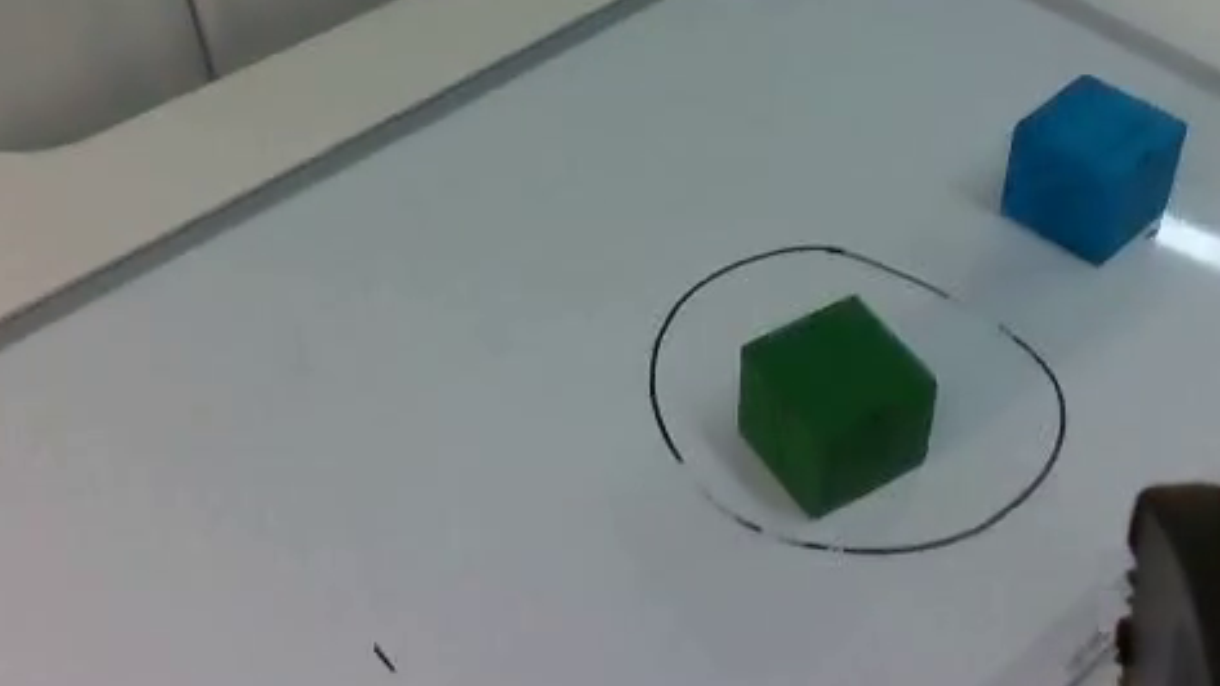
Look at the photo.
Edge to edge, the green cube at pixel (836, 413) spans 7 cm.
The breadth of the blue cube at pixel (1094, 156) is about 7 cm.
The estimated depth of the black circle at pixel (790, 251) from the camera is 66 cm.
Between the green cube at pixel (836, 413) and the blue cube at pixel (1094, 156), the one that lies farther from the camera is the blue cube.
